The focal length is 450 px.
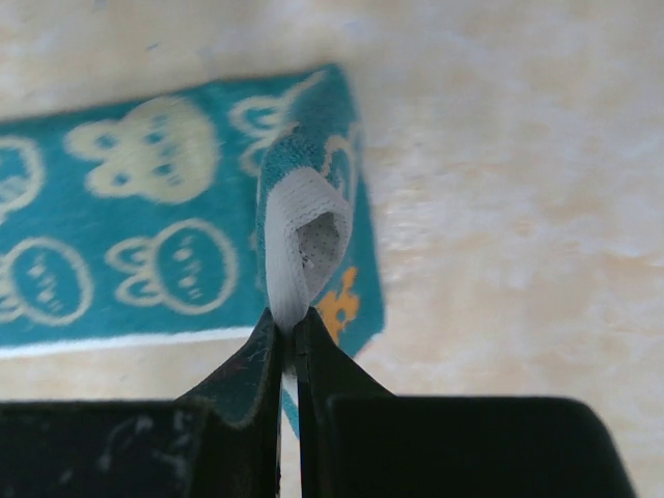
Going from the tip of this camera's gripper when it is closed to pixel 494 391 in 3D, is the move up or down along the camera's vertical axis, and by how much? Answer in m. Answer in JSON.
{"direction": "down", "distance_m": 0.065}

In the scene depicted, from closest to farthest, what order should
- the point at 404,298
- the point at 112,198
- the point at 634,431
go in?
1. the point at 112,198
2. the point at 404,298
3. the point at 634,431

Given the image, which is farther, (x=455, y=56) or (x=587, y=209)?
(x=587, y=209)

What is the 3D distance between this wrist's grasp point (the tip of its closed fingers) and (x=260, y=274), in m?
0.089

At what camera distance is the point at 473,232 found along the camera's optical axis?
23.8cm

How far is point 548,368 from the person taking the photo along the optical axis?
0.272m

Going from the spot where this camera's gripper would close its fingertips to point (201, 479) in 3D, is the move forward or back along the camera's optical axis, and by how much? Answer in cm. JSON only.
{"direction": "back", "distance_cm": 11.5}

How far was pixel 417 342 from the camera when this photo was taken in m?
0.261

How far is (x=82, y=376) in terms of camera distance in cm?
26.1

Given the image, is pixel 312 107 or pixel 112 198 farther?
pixel 112 198

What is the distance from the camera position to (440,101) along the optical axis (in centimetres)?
21.4

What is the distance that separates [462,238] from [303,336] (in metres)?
0.151

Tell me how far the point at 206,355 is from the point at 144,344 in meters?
0.036

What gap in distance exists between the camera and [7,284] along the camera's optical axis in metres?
0.232

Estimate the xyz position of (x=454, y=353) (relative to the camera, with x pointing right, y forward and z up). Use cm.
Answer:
(7.1, 26.5, -6.1)

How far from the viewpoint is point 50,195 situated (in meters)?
0.218

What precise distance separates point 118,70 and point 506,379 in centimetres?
26.9

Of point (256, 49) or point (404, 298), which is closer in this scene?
point (256, 49)

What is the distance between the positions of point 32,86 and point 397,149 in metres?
0.176

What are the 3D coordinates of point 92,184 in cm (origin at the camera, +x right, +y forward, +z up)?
(-12.0, 21.8, 3.3)

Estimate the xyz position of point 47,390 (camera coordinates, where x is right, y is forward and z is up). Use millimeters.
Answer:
(-176, 264, -87)

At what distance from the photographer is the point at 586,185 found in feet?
0.761

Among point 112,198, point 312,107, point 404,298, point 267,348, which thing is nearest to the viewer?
point 267,348

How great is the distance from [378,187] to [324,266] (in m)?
0.105

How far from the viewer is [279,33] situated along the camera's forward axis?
0.658 ft

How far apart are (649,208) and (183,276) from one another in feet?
0.806

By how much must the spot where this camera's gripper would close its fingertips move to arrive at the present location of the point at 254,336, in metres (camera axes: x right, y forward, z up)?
(-0.007, -0.037, 0.000)
